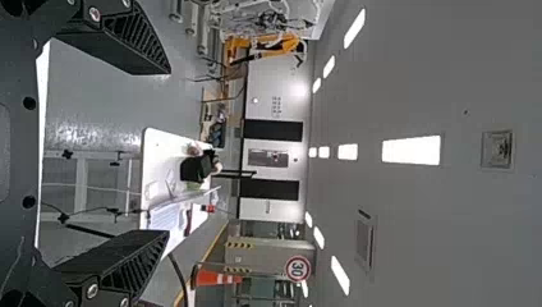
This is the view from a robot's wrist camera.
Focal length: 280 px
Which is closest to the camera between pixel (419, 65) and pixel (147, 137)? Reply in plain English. Pretty sure it's pixel (147, 137).
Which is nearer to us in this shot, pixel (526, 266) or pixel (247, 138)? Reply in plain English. pixel (526, 266)
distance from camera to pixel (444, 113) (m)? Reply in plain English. Estimated at 2.46 meters.
